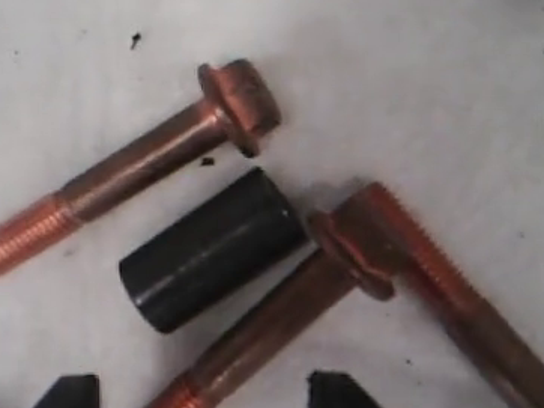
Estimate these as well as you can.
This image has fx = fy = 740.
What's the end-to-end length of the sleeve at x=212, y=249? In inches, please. I make the sleeve at x=212, y=249 about 1.4in.
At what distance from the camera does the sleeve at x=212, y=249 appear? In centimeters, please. It's roughly 14.3cm from the lens.
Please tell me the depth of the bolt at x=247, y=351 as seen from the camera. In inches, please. Its depth is about 5.6in.
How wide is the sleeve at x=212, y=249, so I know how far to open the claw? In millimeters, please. Maybe 17mm.
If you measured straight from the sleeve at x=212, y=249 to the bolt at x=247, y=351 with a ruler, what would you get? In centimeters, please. I get 2.1cm.
